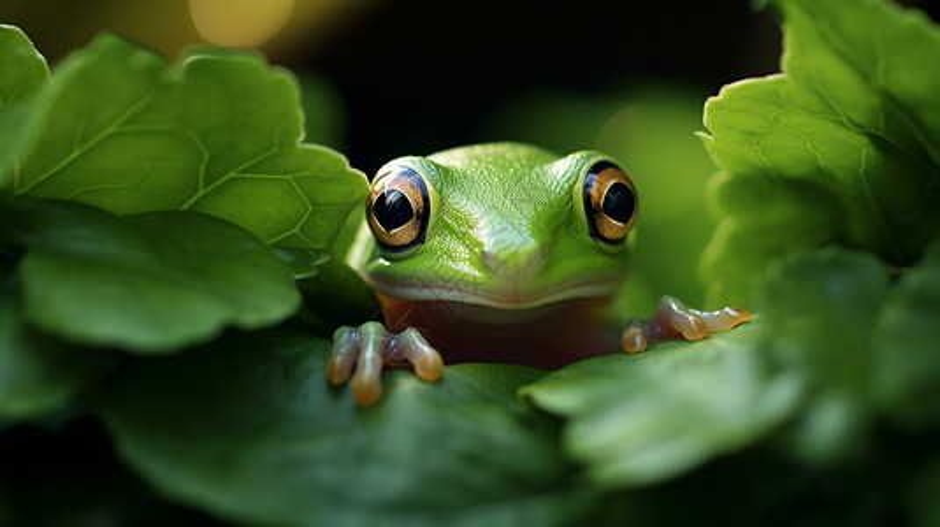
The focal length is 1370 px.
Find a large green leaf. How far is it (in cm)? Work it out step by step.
Position in the image: (185, 144)
Endpoints: (34, 109), (364, 183)
Size in pixels = √((364 − 34)² + (183 − 109)²) = 338 px
Real size ≈ 2.6 cm
Distance from the camera = focal length × real size ÷ size in pixels = 1370 × 2.6 ÷ 338 = 10.5 cm
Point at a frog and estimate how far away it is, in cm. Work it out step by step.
Position in the image: (499, 266)
Endpoints: (362, 276), (745, 311)
Size in pixels = √((745 − 362)² + (311 − 276)²) = 385 px
Real size ≈ 3.7 cm
Distance from the camera = focal length × real size ÷ size in pixels = 1370 × 3.7 ÷ 385 = 13.2 cm
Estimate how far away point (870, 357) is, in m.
0.089
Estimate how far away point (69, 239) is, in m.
0.098
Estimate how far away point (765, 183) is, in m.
0.124
